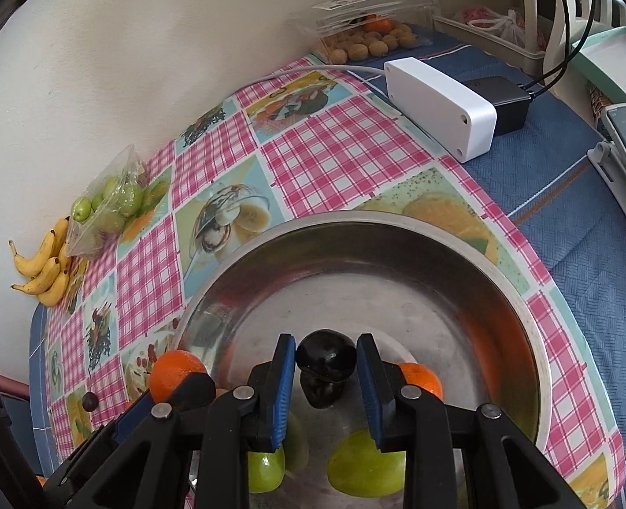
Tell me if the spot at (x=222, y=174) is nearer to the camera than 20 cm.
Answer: No
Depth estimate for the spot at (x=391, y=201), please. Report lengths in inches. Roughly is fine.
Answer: ~7 in
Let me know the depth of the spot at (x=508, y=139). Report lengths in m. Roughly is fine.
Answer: ~0.17 m
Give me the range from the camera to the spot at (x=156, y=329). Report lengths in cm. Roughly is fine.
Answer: ~22 cm
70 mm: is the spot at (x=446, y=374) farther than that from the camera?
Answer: Yes
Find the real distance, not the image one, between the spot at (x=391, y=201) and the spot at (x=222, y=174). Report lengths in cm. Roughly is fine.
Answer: ~18 cm
